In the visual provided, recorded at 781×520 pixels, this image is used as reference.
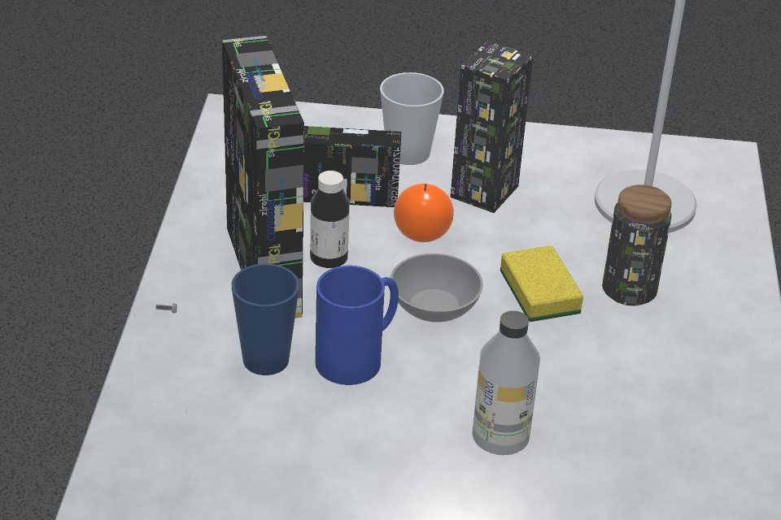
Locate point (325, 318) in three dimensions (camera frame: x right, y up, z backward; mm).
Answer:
(-73, -65, -1763)

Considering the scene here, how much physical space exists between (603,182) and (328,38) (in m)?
1.88

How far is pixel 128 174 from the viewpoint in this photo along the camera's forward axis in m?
3.40

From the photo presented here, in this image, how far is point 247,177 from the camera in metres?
1.82

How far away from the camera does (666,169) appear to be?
2185mm

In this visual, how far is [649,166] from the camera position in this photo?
2070mm

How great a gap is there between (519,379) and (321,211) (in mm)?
391

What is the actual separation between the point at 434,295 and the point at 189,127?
172.9cm

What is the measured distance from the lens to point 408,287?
1.94m

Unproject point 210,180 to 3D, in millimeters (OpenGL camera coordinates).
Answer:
(-242, 107, -2117)

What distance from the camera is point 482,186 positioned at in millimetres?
2071

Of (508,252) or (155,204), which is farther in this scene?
(155,204)

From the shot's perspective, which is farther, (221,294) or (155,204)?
(155,204)

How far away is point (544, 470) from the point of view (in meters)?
1.72

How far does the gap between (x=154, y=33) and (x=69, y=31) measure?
20.9 centimetres

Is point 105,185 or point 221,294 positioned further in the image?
point 105,185

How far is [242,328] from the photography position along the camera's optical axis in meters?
1.78
